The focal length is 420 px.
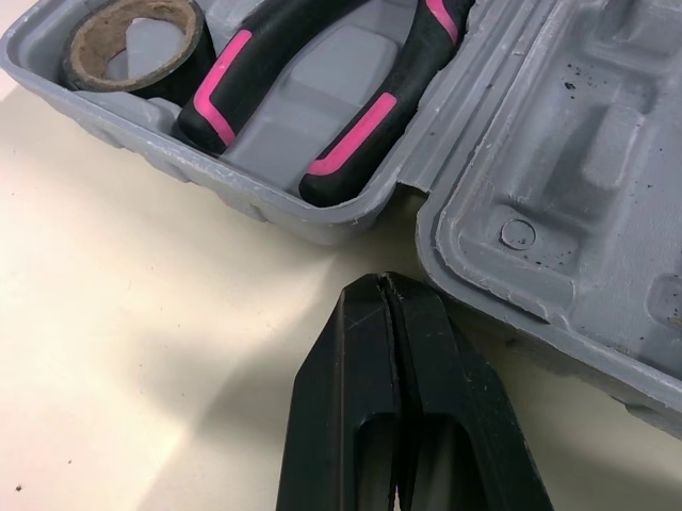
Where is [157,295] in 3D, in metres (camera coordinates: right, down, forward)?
(-0.046, 0.010, 0.104)

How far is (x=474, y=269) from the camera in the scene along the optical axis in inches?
3.06

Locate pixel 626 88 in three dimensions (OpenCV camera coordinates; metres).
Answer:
(0.072, -0.042, 0.105)

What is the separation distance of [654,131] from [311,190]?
0.280 ft

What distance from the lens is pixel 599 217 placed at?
93 millimetres

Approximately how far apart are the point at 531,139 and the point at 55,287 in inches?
4.87

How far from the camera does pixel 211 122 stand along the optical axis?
0.104 metres

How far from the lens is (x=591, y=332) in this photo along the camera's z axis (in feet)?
0.277

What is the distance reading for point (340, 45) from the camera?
0.386 ft

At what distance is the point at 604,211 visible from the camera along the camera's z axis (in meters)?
0.094

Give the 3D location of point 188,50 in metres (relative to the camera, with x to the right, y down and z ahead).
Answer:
(-0.044, -0.057, 0.116)

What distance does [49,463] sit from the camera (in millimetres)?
92

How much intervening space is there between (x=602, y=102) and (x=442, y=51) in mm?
42

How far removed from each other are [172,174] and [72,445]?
68 millimetres

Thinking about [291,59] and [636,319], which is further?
[291,59]

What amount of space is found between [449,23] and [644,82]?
52 mm

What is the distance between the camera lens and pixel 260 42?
0.112 metres

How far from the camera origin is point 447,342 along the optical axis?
7.1 centimetres

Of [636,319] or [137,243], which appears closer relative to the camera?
[636,319]

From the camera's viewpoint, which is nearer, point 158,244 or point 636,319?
point 636,319

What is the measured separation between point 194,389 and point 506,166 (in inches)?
3.44
